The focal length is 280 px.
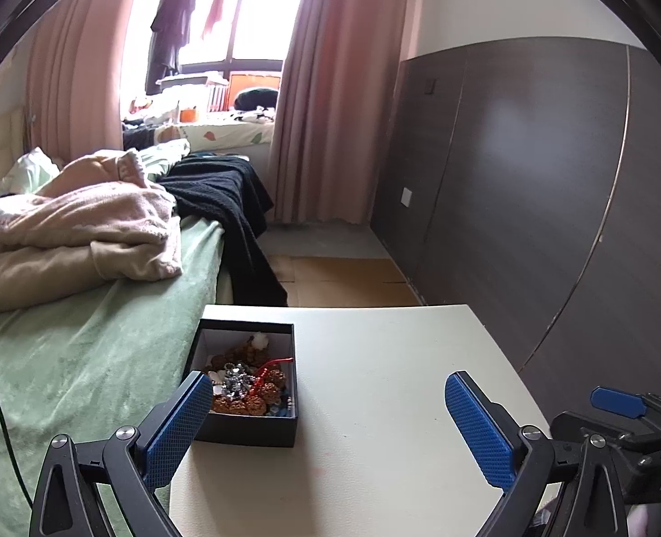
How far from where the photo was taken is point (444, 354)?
0.350 m

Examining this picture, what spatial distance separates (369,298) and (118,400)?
1072mm

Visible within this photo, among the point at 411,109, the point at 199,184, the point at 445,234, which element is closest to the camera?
the point at 199,184

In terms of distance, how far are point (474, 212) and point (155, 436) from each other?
1.032 meters

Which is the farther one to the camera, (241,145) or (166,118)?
(166,118)

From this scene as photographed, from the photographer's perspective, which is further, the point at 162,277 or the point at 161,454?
the point at 162,277

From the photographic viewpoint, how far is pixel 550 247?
22.37 inches

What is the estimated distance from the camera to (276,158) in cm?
145.4

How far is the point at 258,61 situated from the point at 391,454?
2756mm

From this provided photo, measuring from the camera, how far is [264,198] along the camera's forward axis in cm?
124.8

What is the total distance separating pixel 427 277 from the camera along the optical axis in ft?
3.891

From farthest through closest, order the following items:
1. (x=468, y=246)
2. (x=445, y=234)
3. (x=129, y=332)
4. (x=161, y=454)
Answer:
(x=445, y=234) > (x=468, y=246) > (x=129, y=332) > (x=161, y=454)

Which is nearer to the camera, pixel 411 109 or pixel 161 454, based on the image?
pixel 161 454

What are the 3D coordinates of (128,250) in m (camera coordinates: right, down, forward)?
(-0.333, -0.037, 0.372)

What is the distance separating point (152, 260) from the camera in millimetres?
397

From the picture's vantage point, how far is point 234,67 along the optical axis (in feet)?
6.247

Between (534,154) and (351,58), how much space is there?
3.796ft

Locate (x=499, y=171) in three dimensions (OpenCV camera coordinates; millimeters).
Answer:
(551, -329, 753)

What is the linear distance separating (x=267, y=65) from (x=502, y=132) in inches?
85.16

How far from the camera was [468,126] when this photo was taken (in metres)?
0.873

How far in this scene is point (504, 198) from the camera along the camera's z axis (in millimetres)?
737

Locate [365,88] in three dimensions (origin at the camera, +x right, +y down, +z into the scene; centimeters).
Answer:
(19.7, -103.5, 134.0)

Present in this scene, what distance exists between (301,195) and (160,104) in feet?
5.481
